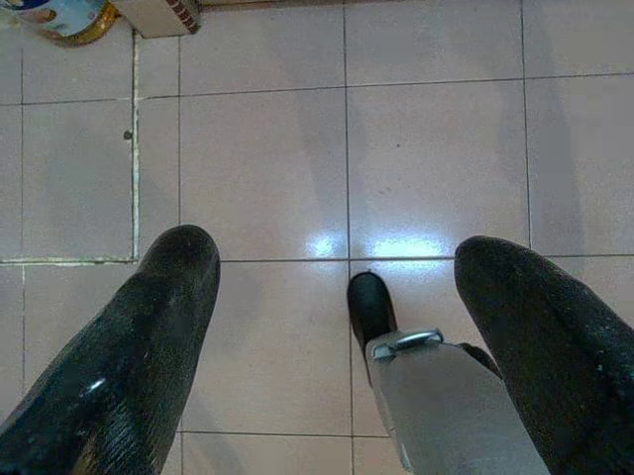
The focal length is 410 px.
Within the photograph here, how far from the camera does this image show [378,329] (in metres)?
0.621

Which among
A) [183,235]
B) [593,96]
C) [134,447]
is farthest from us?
[593,96]

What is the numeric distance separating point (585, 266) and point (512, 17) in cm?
42.3

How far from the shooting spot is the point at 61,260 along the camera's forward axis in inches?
27.19

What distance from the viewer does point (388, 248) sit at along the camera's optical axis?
2.142ft

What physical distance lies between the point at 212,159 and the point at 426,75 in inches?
15.18

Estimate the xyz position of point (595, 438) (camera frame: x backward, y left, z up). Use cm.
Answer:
(-6.1, -4.2, -3.1)

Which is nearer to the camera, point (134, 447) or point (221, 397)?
point (134, 447)

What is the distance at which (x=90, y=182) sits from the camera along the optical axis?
69.4 cm

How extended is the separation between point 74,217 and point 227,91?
0.348 meters

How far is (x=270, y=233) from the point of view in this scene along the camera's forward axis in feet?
2.192

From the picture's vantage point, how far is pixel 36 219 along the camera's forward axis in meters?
0.697

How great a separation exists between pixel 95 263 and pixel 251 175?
1.027 feet

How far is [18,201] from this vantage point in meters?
0.701

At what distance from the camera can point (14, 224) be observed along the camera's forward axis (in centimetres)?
70.0

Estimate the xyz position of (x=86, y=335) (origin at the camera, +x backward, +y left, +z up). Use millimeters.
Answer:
(-62, 37, -16)

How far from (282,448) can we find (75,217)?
0.535 meters

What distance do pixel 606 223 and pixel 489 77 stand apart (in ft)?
0.981

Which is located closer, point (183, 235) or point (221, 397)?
point (183, 235)

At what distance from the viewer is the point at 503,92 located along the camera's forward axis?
648mm

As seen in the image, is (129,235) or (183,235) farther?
(129,235)

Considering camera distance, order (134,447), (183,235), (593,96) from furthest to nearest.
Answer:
(593,96) → (183,235) → (134,447)

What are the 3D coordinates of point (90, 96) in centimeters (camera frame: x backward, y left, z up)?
(-70.0, 41.0, 24.5)
